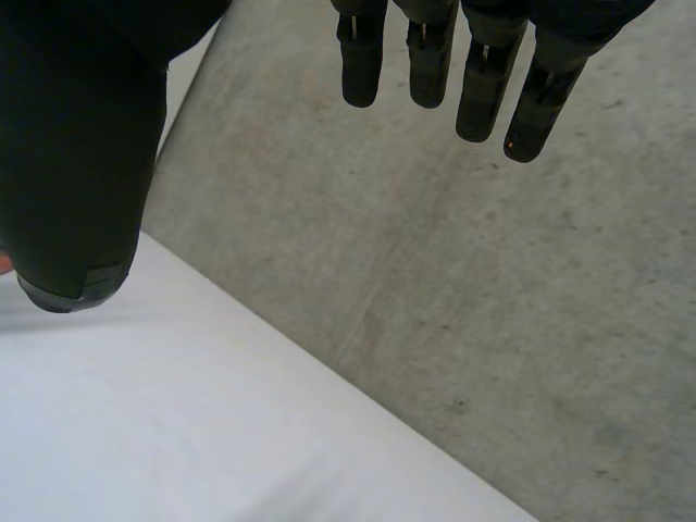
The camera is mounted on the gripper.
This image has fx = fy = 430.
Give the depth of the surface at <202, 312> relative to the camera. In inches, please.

27.3 in

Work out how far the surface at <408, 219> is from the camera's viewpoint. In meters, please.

0.717 m

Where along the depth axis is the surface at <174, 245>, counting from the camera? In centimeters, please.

91.2 cm

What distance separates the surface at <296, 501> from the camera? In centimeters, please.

39.3 cm

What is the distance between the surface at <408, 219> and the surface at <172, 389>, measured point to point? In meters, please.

0.441 m

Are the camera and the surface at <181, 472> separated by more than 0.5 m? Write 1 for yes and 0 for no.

0

